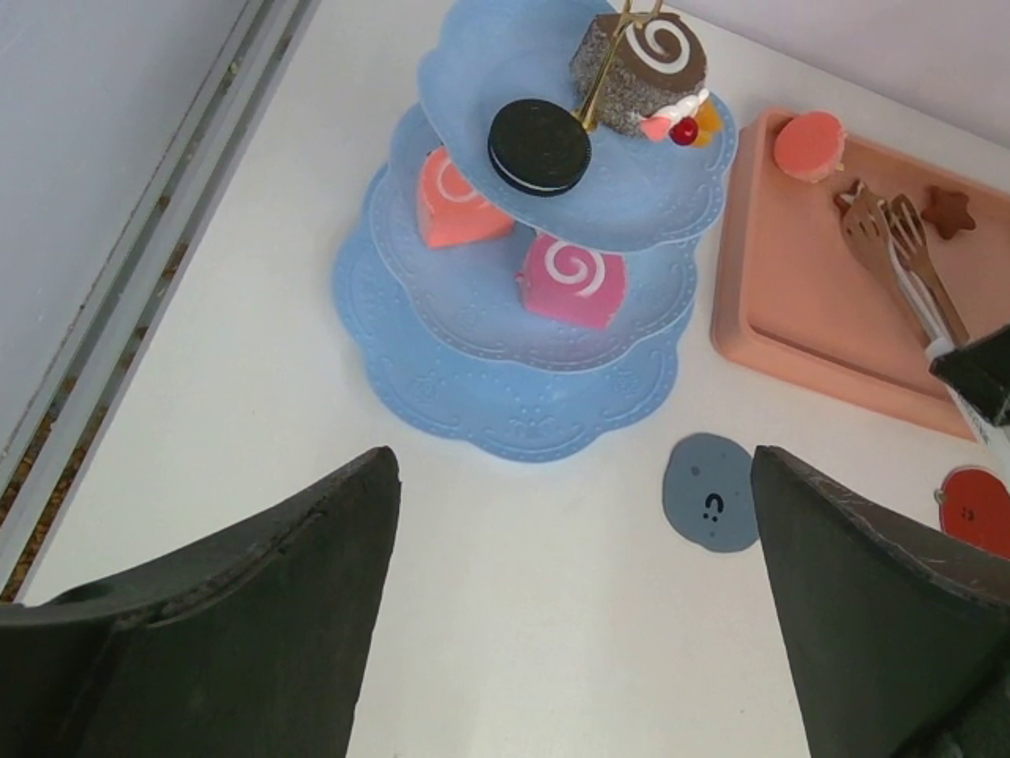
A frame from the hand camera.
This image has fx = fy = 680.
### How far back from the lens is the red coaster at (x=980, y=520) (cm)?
The red coaster at (x=980, y=520) sits about 55.7 centimetres away.

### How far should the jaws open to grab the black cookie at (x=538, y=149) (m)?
Just about 0.045 metres.

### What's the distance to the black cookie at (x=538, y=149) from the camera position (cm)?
That's 29.8 centimetres.

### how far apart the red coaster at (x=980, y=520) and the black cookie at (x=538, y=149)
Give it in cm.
Roughly 48.6 centimetres.

